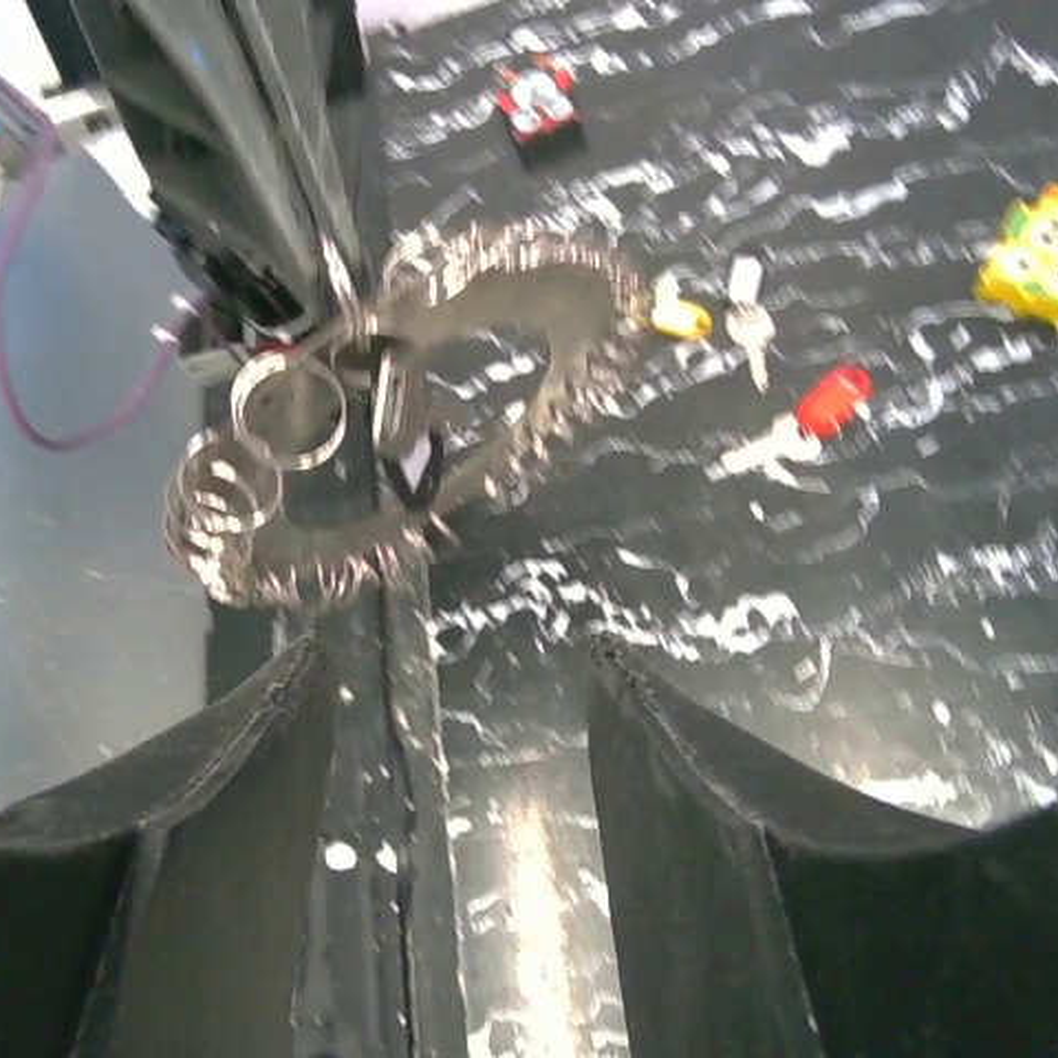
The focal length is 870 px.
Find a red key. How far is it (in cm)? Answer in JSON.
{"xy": [832, 402], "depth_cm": 48.4}
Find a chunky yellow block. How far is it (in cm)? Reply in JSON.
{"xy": [1052, 245], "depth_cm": 46.3}
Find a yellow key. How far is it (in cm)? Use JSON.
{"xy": [677, 316], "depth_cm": 53.2}
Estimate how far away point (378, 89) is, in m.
0.687
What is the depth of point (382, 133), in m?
0.669
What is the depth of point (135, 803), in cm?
7.6
